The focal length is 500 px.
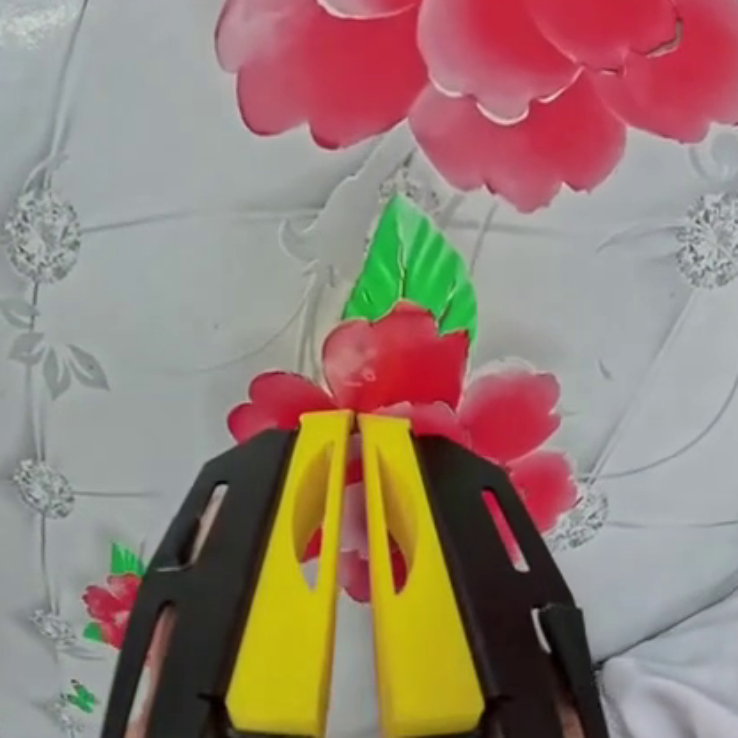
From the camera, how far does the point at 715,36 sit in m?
0.189

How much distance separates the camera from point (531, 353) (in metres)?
0.263

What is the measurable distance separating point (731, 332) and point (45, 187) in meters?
0.398

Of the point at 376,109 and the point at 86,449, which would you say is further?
the point at 86,449

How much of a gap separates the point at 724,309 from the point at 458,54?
0.654 ft

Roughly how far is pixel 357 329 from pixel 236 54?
151 millimetres

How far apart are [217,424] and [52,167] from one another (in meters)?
0.176

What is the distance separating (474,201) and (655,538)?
10.11 inches

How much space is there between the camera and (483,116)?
8.56 inches

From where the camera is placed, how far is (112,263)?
25.1 cm

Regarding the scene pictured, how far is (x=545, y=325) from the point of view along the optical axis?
25.6 cm

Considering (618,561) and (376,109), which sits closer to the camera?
(376,109)

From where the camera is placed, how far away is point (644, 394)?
10.53 inches

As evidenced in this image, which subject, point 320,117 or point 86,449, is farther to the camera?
point 86,449

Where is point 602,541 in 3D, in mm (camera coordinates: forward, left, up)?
(306, -160, -115)

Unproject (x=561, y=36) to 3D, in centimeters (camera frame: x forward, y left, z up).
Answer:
(19.9, -9.0, 15.9)

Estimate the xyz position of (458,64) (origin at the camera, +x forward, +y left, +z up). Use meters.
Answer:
(0.208, -0.041, 0.142)

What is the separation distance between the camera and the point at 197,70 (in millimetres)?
212

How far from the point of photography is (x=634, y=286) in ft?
0.803

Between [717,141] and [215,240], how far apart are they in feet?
0.877

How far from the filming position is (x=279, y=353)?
26.9cm
